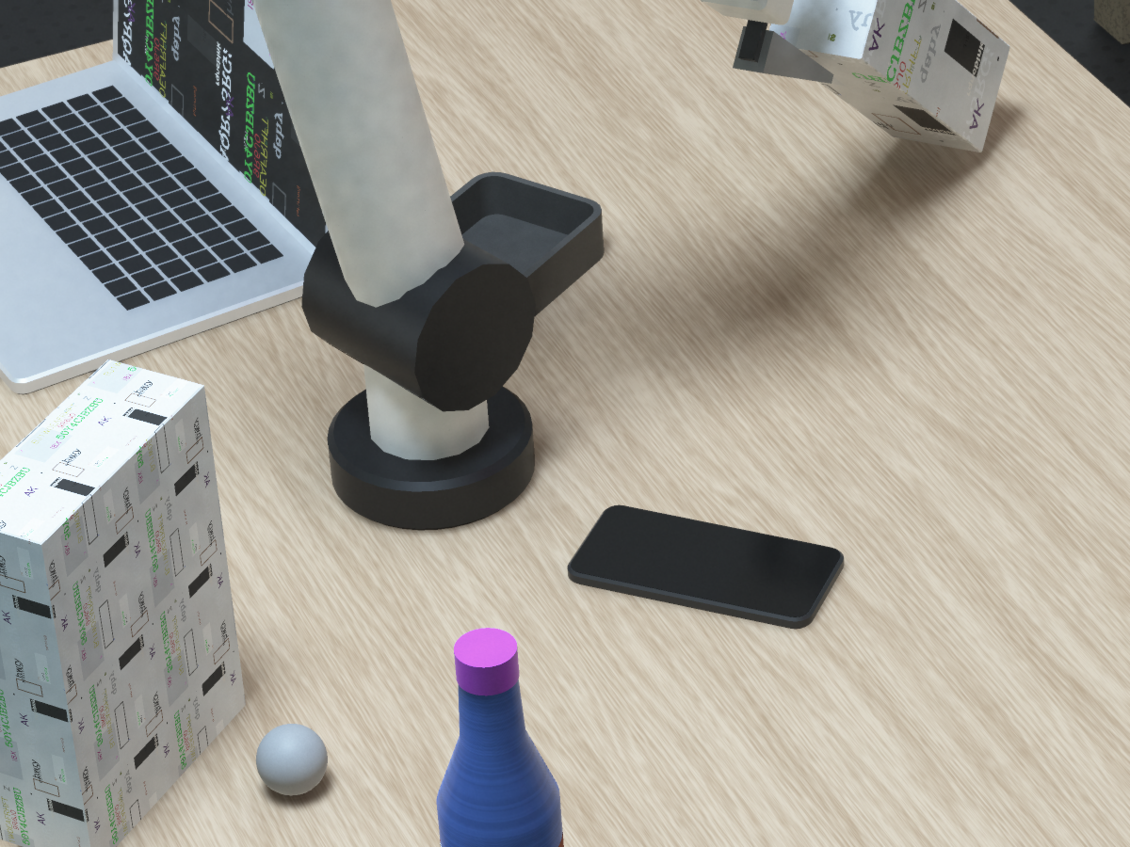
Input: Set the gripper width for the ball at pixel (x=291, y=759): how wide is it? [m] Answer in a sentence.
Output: A gripper closing on the ball at pixel (x=291, y=759) needs an opening of about 0.04 m.
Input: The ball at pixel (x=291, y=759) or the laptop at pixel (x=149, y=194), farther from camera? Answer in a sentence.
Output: Ranking the ball at pixel (x=291, y=759) and the laptop at pixel (x=149, y=194) by depth, the farther comes out as the laptop.
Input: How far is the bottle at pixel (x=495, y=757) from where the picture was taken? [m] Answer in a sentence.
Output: The bottle at pixel (x=495, y=757) is at a depth of 1.91 m.
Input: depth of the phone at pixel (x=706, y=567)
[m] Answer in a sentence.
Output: The range from the camera to the phone at pixel (x=706, y=567) is 2.30 m.
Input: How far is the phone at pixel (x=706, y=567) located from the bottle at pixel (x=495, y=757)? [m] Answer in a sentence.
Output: In the real scene, the phone at pixel (x=706, y=567) and the bottle at pixel (x=495, y=757) are separated by 0.41 m, point to point.
